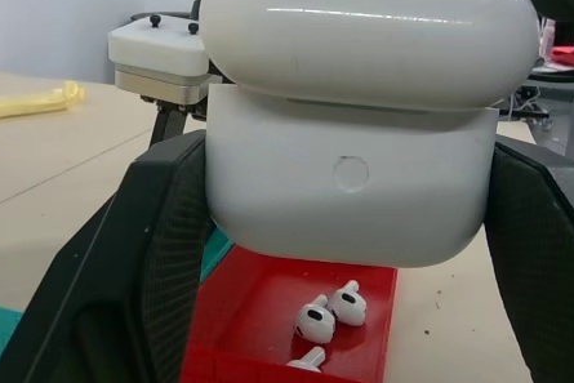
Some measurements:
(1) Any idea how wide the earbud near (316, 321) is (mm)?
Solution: 18 mm
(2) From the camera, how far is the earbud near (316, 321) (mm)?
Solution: 236 mm
